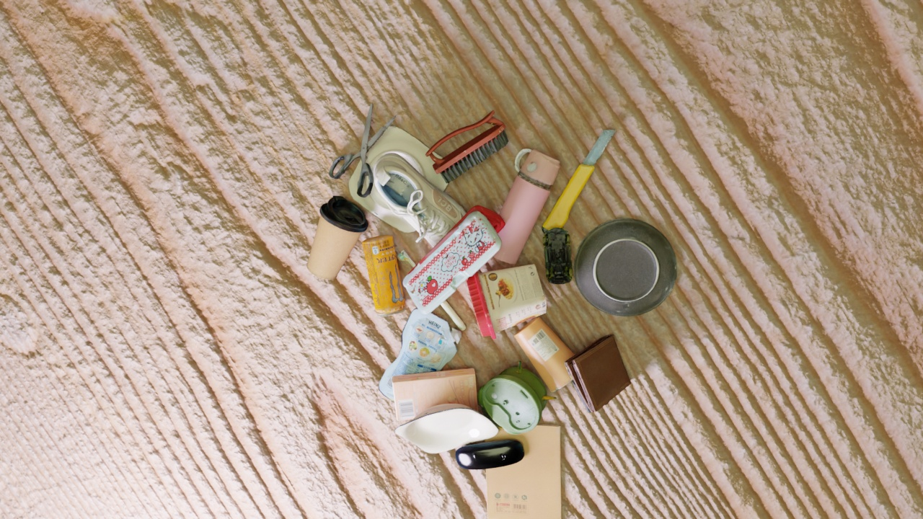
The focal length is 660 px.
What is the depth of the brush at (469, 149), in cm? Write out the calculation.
Opposite edges: (433, 168), (503, 123)
Actual size across the view ~ 14.5 cm
Size in pixels = sqrt((503 - 433)**2 + (168 - 123)**2) = 83 px
Distance = focal length * actual size / size in pixels = 660 * 14.5 / 83 = 115.3 cm
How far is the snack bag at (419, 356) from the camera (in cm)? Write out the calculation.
Opposite edges: (430, 313), (391, 400)
Actual size across the view ~ 18.3 cm
Size in pixels = sqrt((430 - 391)**2 + (400 - 313)**2) = 95 px
Distance = focal length * actual size / size in pixels = 660 * 18.3 / 95 = 127.1 cm
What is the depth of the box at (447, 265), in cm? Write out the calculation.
Opposite edges: (500, 215), (413, 303)
Actual size across the view ~ 21.0 cm
Size in pixels = sqrt((500 - 413)**2 + (303 - 215)**2) = 124 px
Distance = focal length * actual size / size in pixels = 660 * 21.0 / 124 = 111.8 cm
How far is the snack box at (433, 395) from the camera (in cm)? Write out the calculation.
Opposite edges: (393, 400), (477, 388)
Actual size across the view ~ 16.0 cm
Size in pixels = sqrt((477 - 393)**2 + (400 - 388)**2) = 85 px
Distance = focal length * actual size / size in pixels = 660 * 16.0 / 85 = 124.2 cm
